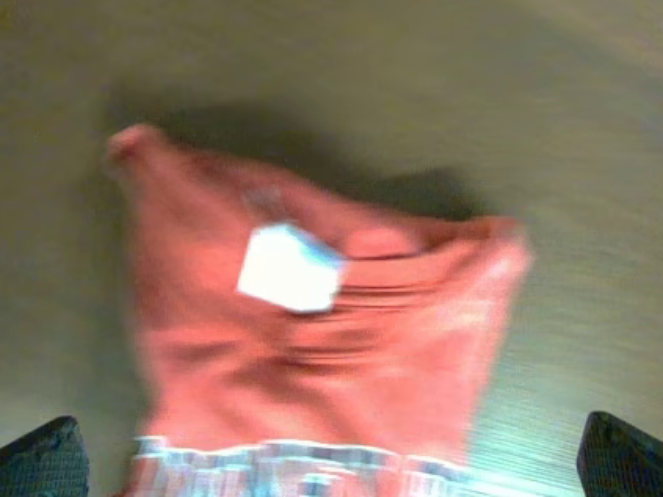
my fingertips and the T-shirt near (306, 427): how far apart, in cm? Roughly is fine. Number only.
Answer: 13
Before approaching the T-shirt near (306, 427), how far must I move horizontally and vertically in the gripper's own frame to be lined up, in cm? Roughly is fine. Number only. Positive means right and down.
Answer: [-1, 9]
